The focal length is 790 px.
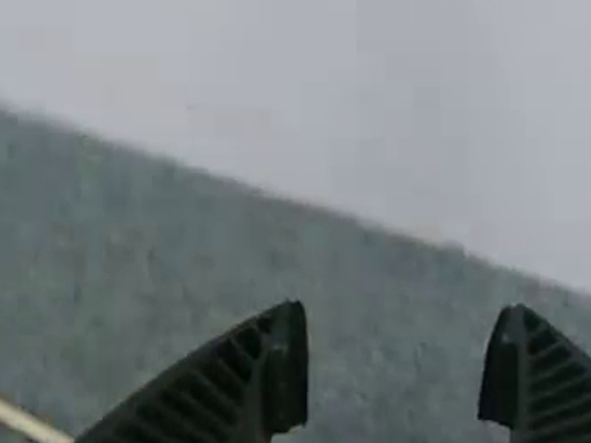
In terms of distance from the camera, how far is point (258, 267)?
471 mm

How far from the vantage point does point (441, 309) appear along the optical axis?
1.599 feet

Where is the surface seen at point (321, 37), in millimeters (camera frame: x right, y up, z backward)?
(15, 108, -463)

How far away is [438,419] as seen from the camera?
0.435 meters

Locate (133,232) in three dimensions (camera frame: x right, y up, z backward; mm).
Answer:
(-91, -6, -461)

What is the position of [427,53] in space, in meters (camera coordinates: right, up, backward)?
(0.078, 0.099, -0.459)

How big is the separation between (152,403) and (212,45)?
39.9cm

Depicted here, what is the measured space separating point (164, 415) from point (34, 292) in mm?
337

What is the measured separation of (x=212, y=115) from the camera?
1.684 ft

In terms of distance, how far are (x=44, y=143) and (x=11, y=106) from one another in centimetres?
3.7

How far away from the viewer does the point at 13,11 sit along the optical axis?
1.561ft

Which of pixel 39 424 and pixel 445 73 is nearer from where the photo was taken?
pixel 39 424

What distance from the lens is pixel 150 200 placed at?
0.479 meters

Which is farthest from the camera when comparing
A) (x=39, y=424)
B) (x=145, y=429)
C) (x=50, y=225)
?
(x=50, y=225)

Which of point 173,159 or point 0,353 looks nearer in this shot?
point 0,353

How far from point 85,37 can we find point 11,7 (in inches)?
1.69

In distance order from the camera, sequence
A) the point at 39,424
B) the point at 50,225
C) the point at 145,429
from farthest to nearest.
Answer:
the point at 50,225 → the point at 39,424 → the point at 145,429

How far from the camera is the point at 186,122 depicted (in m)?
0.515

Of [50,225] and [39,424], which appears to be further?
[50,225]

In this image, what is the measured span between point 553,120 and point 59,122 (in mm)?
303

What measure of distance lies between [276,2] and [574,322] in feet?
0.887

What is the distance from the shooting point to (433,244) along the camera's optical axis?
0.524m

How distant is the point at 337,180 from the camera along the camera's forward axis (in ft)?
1.711
